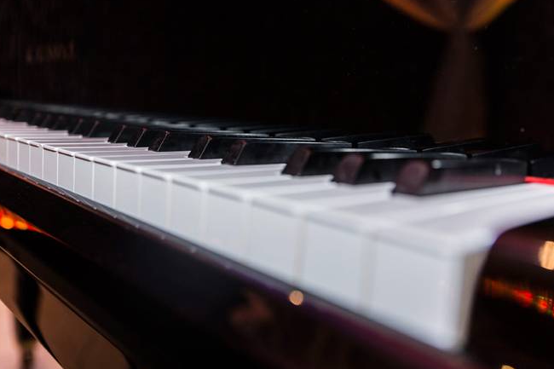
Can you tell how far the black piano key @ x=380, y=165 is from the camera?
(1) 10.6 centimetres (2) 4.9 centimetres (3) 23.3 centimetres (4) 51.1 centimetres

(3)

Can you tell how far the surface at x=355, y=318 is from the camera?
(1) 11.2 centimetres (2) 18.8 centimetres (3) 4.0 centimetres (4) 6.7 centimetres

(2)

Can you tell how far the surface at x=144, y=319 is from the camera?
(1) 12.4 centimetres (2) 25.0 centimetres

(2)

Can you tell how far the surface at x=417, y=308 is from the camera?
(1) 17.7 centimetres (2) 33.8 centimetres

(1)

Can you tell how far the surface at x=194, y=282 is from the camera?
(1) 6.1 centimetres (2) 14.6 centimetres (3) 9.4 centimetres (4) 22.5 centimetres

(4)

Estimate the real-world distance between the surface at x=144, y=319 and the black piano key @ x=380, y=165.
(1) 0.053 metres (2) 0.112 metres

(2)

